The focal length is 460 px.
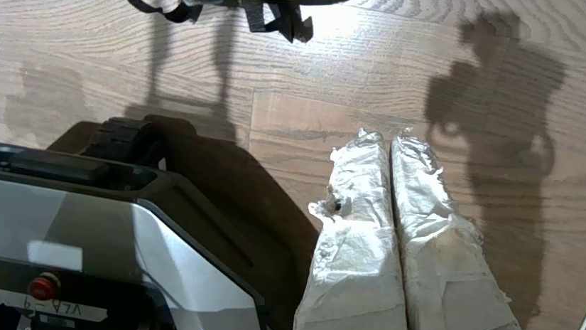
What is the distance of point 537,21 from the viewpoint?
0.56 metres

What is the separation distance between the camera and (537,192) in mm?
640

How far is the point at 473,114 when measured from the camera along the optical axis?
0.62 metres

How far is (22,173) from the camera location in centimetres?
50.9

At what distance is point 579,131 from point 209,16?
0.54m

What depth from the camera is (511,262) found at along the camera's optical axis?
2.273 ft

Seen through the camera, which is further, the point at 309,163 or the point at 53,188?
the point at 309,163

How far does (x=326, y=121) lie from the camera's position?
66.6cm

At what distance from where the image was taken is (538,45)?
1.861 ft

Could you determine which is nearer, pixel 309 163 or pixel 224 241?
pixel 224 241

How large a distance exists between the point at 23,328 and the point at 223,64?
0.43m

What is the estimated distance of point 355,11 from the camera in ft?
1.98

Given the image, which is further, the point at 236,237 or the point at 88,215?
the point at 236,237

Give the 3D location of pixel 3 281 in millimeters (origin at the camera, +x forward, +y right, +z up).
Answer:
(542, -317, -130)

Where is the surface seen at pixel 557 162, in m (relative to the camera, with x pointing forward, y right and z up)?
(0.618, 0.379, 0.004)

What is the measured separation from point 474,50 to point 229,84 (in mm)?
344

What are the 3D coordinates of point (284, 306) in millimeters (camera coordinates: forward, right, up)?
(595, -10, -183)

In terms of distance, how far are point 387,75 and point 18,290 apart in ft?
1.69

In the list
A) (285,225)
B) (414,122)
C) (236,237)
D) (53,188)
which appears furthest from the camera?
(285,225)

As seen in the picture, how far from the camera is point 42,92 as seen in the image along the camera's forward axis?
0.74 m

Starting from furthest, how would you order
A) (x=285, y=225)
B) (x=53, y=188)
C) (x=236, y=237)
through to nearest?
1. (x=285, y=225)
2. (x=236, y=237)
3. (x=53, y=188)

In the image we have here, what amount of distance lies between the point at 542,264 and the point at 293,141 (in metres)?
0.44

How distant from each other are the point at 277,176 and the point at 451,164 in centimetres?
26.2
